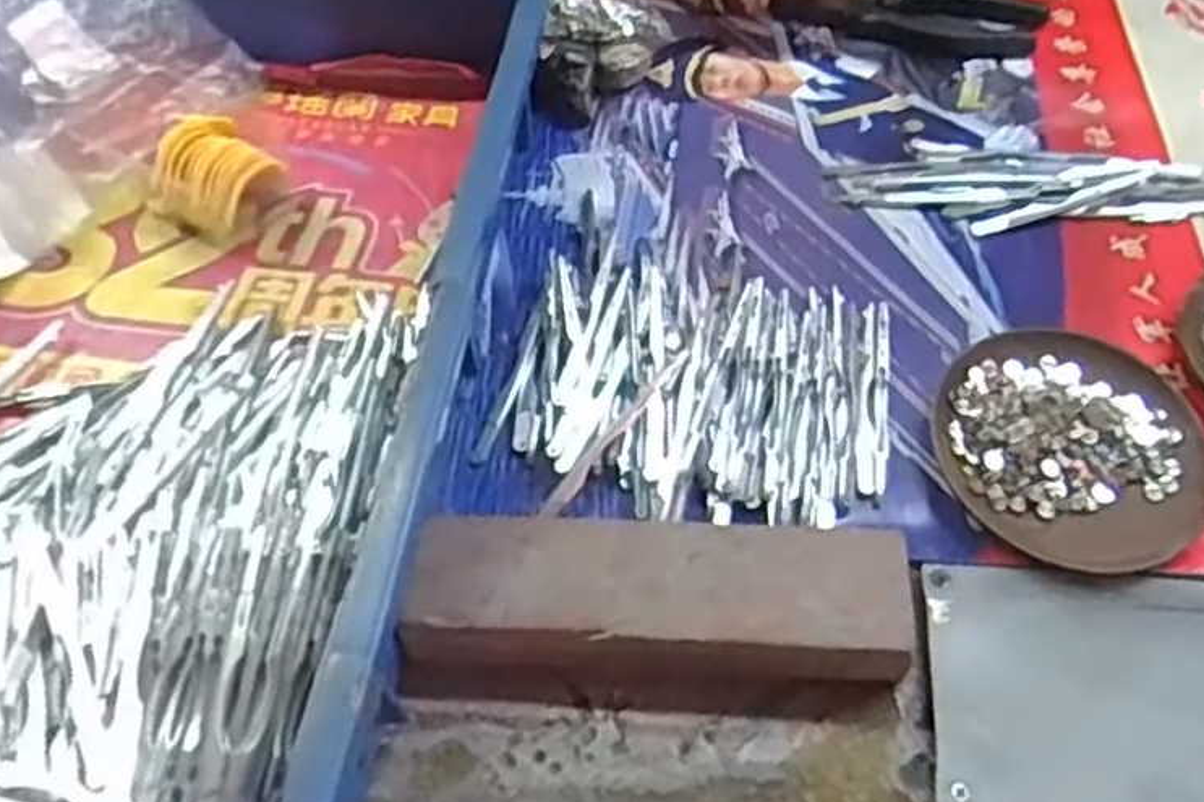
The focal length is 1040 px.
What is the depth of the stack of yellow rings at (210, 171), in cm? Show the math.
Edge pixels: (163, 134), (261, 217)
Actual size ≈ 6.2 cm
Apparent size = √((261 − 163)² + (217 − 134)²) = 128 px
Distance from the camera = focal length × actual size ÷ apparent size = 1040 × 6.2 ÷ 128 = 50.4 cm
